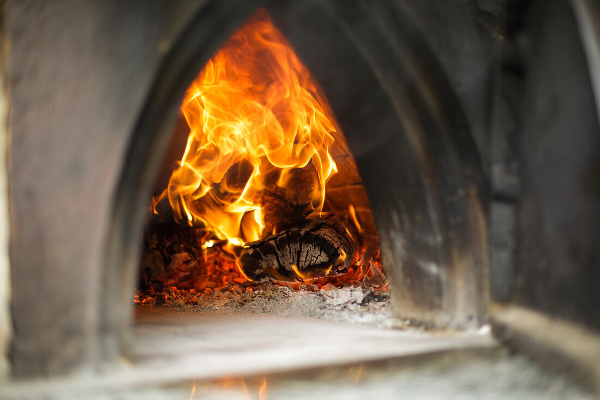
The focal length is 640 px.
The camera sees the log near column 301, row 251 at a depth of 93.9 cm.
